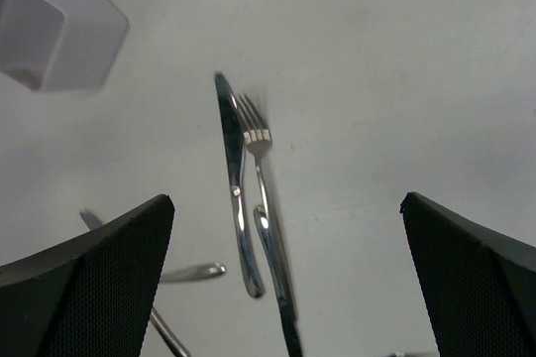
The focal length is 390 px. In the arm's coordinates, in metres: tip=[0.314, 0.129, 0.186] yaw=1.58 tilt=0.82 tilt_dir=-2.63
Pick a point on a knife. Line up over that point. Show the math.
Knife: pixel (233, 161)
Going straight down, the gripper lands at: (395, 133)
Error right in the picture ~ -0.152 m
Error up in the picture ~ -0.037 m
Picture right, in the arm's axes = (cos(yaw), sin(yaw)) = (cos(1.58), sin(1.58)) = (-0.009, 1.000)
Picture up, in the arm's axes = (-sin(yaw), cos(yaw)) = (-1.000, -0.009)
Move = error right * picture right + error up * picture up = -0.152 * (-0.009, 1.000) + (-0.037) * (-1.000, -0.009) = (0.038, -0.152) m
Target = tip + move = (0.314, 0.129) + (0.038, -0.152) = (0.352, -0.023) m
Length of the move = sqrt(0.038**2 + (-0.152)**2) = 0.157 m
Lined up to begin with (within 0.02 m)? 0.157 >= 0.02, so no
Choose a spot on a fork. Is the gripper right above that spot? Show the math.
Fork: pixel (257, 142)
Going straight down, the gripper lands at: (395, 133)
Error right in the picture ~ -0.124 m
Error up in the picture ~ -0.016 m
Picture right, in the arm's axes = (cos(yaw), sin(yaw)) = (cos(1.58), sin(1.58)) = (-0.009, 1.000)
Picture up, in the arm's axes = (-sin(yaw), cos(yaw)) = (-1.000, -0.009)
Move = error right * picture right + error up * picture up = -0.124 * (-0.009, 1.000) + (-0.016) * (-1.000, -0.009) = (0.017, -0.124) m
Target = tip + move = (0.314, 0.129) + (0.017, -0.124) = (0.331, 0.005) m
Length of the move = sqrt(0.017**2 + (-0.124)**2) = 0.125 m
Lined up (within 0.02 m)? 0.125 >= 0.02, so no
